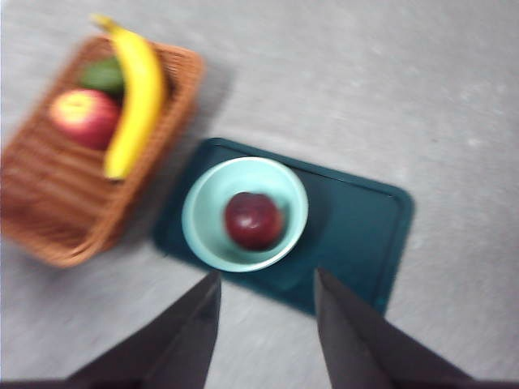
whats the distance gripper tips -> the tray at pixel (353,235)
Round it. Don't use digits.
eleven inches
How much lateral travel brings the tool tip in line with the banana at pixel (144,83)? Round it. Don't use digits.
left by six inches
gap between jaw tips and the basket at pixel (66,212)? Round it. Don't use digits.
sixteen inches
Tell me if the tool tip is pointed at the bowl at pixel (253,174) with no more than 0.9 inches of miss. Answer yes or no.
no
